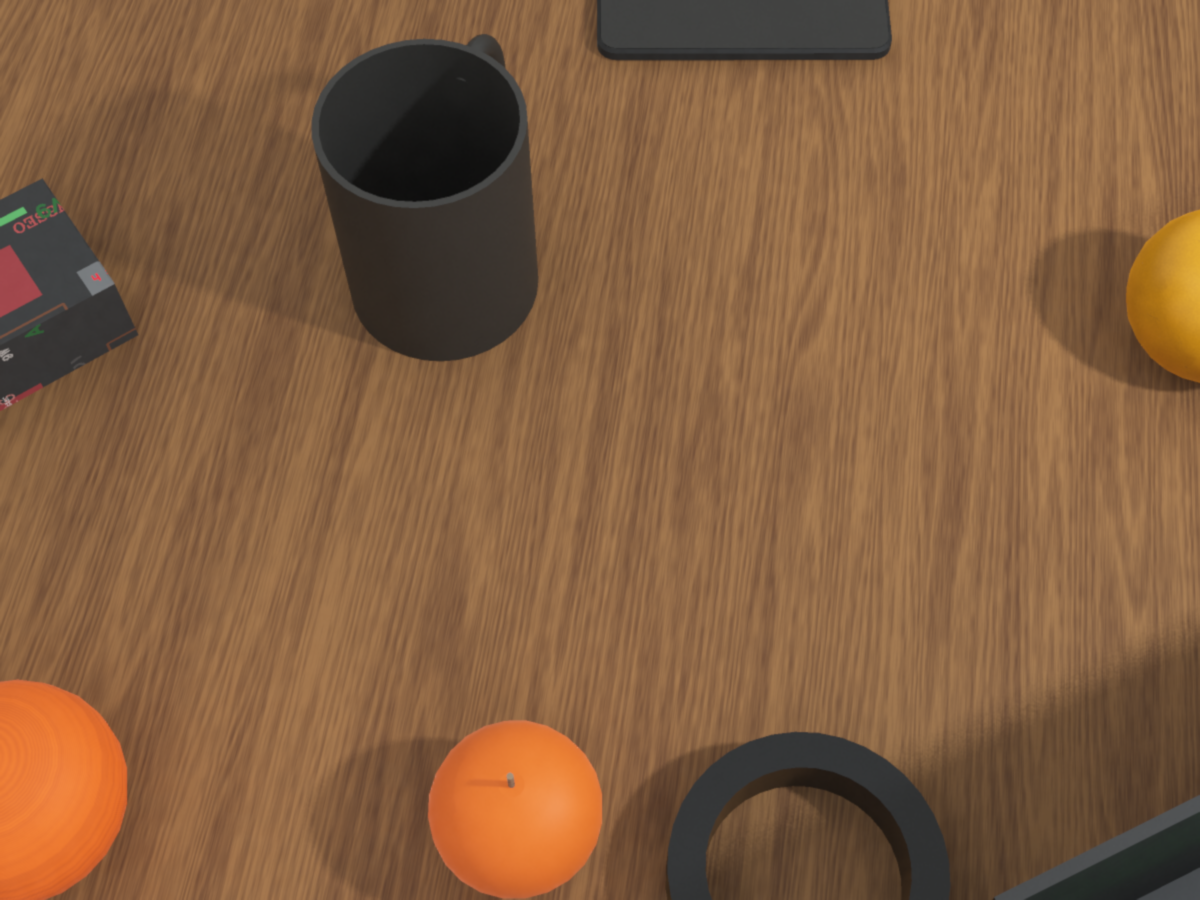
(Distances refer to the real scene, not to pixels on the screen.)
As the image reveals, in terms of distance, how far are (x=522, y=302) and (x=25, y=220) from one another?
0.222 meters

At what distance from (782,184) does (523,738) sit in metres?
0.321

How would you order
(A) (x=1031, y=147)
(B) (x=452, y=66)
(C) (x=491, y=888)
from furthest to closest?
(A) (x=1031, y=147) → (B) (x=452, y=66) → (C) (x=491, y=888)

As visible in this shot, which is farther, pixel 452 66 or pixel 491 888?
pixel 452 66

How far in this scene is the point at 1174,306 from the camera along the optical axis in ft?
2.256

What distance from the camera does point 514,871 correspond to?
0.584 meters

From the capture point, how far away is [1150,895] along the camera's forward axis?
622 millimetres

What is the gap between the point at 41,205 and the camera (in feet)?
2.396

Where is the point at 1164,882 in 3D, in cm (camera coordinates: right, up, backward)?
(21.0, -16.1, -61.2)

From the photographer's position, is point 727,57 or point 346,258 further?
point 727,57

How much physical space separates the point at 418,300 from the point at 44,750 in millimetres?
238

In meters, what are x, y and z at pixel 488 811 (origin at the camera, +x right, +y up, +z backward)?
(-0.040, -0.128, -0.582)

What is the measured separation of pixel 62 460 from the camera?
28.24 inches

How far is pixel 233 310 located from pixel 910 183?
325 mm

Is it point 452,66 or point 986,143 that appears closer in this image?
point 452,66

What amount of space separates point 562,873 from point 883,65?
17.42 inches

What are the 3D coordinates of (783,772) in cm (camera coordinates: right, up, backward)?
(7.0, -12.3, -62.8)

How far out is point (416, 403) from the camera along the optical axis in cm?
73.0

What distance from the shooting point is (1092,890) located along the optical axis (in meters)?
0.519

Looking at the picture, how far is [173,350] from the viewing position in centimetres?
74.4

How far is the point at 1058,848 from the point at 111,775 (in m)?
0.358

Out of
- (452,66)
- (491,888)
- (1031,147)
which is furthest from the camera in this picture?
(1031,147)

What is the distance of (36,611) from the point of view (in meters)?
0.683
